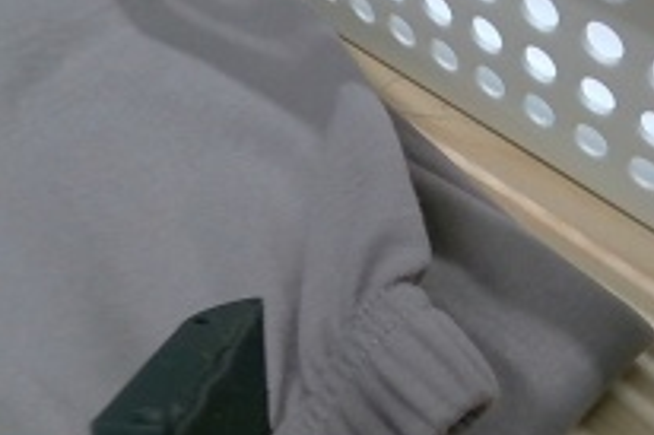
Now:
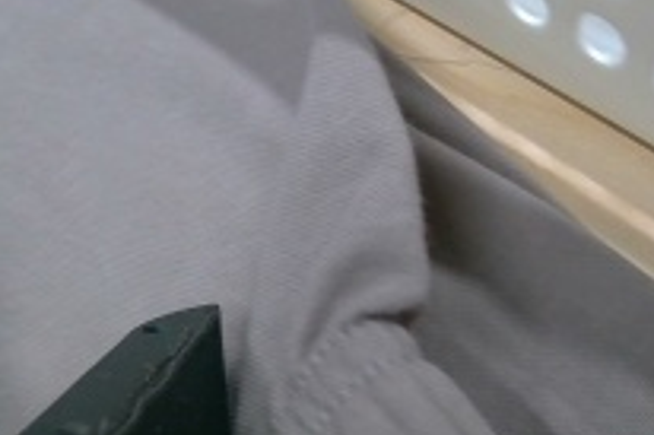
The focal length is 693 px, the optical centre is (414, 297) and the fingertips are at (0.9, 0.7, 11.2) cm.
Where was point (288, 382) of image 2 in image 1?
[345, 321]
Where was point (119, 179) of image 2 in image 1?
[200, 193]
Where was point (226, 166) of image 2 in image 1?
[279, 185]
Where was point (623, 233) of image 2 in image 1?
[554, 237]
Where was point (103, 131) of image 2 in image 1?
[186, 159]
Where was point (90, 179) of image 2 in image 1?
[178, 192]
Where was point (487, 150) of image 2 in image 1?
[461, 179]
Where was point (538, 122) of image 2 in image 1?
[496, 161]
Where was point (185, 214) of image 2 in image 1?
[249, 216]
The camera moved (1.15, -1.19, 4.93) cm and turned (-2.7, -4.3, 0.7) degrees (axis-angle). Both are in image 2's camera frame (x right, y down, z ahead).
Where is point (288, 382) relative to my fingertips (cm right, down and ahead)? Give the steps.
Same point in image 1: (345, 321)
Lens distortion: small
With the camera's turn undone = (345, 321) rotated by (2.7, 4.3, -0.7) degrees = (397, 289)
Parallax in x = 397 - 288 = 109 px
Pixels from centre = 397 - 414 = -17 px
Depth = (focal length * move right - pixels from centre * move ahead) / parallax = (693 * 1.15 - (-17) * 4.93) / 109 = (796.95 - (-83.81)) / 109 = 880.76 / 109 = 8.1 cm
Right of the camera = (x - centre x) * depth / focal length = (288 - 414) * 8.1 / 693 = -1.5 cm
Down from the camera = (y - centre y) * depth / focal length = (382 - 297) * 8.1 / 693 = 1.0 cm
From the fingertips = (right, down, depth) - fingertips = (-1.5, 1.0, 8.1) - (0.9, 0.7, 11.2) = (-2.4, 0.3, -3.1) cm
Between the fingers? maybe
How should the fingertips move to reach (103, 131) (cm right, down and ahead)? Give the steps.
Same point in image 1: (186, 159)
Lens distortion: small
With the camera's turn undone = (186, 159) rotated by (2.7, 4.3, -0.7) degrees = (238, 131)
Parallax in x = 238 - 103 = 135 px
Pixels from centre = 238 - 414 = -176 px
Depth = (focal length * move right - pixels from centre * move ahead) / parallax = (693 * 1.15 - (-176) * 4.93) / 135 = (796.95 - (-867.68)) / 135 = 1664.63 / 135 = 12.3 cm
Right of the camera = (x - centre x) * depth / focal length = (103 - 414) * 12.3 / 693 = -5.5 cm
Down from the camera = (y - centre y) * depth / focal length = (131 - 297) * 12.3 / 693 = -2.9 cm
From the fingertips = (right, down, depth) - fingertips = (-5.5, -2.9, 12.3) - (0.9, 0.7, 11.2) = (-6.4, -3.6, 1.1) cm
Between the fingers? no
